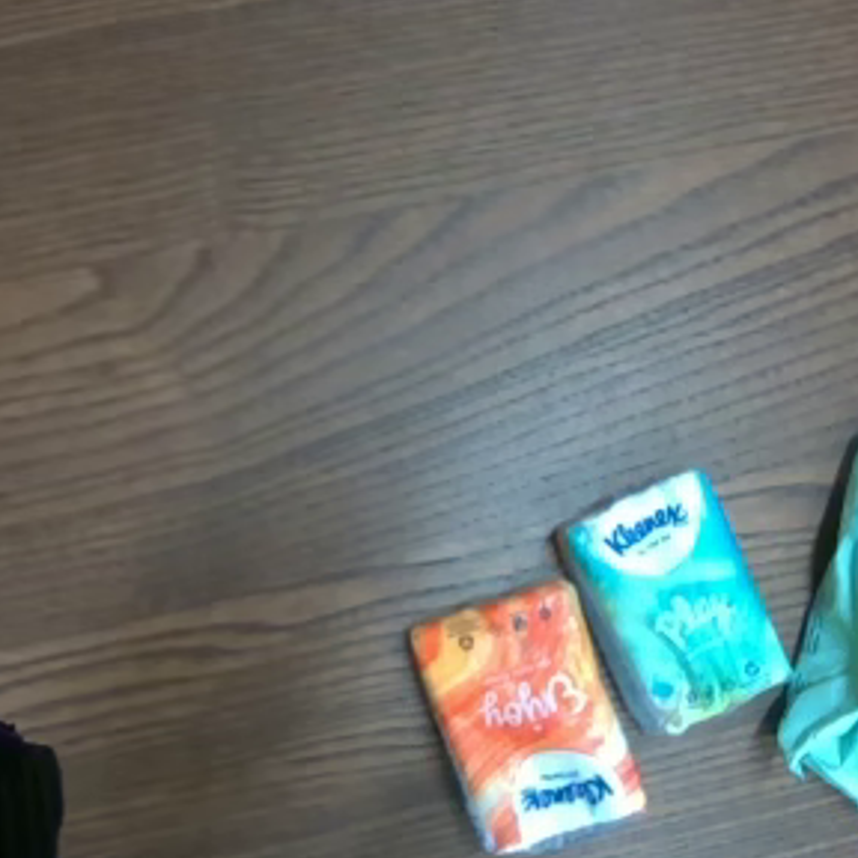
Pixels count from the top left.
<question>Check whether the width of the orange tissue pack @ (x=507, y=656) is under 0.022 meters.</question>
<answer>No.</answer>
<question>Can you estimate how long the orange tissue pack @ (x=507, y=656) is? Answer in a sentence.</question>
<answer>It's about 0.074 meters long.</answer>
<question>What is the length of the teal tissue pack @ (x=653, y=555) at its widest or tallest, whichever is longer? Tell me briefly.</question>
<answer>Maybe 0.072 meters.</answer>
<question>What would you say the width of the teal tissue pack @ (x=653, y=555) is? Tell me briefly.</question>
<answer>Around 0.051 meters, I'd say.</answer>
